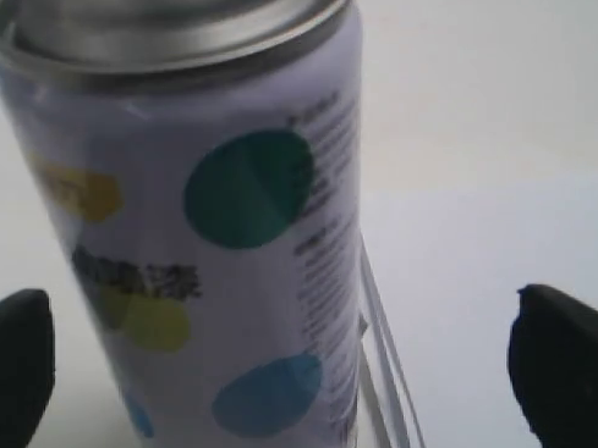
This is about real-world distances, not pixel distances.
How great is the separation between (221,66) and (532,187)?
198 millimetres

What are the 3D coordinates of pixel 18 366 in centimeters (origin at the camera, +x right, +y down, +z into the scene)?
(-4.3, 2.2, 9.2)

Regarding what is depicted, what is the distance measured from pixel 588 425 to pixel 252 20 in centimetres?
7.4

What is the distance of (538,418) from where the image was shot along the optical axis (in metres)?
0.103

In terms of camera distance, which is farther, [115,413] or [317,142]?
[115,413]

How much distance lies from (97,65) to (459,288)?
0.162 m

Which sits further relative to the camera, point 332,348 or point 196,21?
point 332,348

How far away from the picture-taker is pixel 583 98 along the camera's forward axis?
289 millimetres

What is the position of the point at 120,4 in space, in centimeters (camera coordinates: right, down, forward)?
(-2.3, -2.9, 7.6)

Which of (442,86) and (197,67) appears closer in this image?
(197,67)

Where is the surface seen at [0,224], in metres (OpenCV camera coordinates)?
(-0.125, 0.000, 0.251)

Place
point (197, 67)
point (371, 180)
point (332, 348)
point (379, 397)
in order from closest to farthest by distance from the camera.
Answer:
1. point (197, 67)
2. point (332, 348)
3. point (379, 397)
4. point (371, 180)

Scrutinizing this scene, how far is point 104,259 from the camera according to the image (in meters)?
0.094

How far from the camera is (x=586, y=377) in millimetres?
90

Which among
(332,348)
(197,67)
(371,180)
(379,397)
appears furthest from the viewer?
(371,180)

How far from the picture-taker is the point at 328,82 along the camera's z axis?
87mm

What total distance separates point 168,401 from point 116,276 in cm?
3.4

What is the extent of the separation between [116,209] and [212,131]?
19 millimetres

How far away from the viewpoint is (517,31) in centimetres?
34.1

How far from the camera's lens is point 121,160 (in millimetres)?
80

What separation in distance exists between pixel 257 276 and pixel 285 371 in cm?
2.7

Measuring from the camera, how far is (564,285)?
8.21 inches

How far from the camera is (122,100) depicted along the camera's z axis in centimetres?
7.5
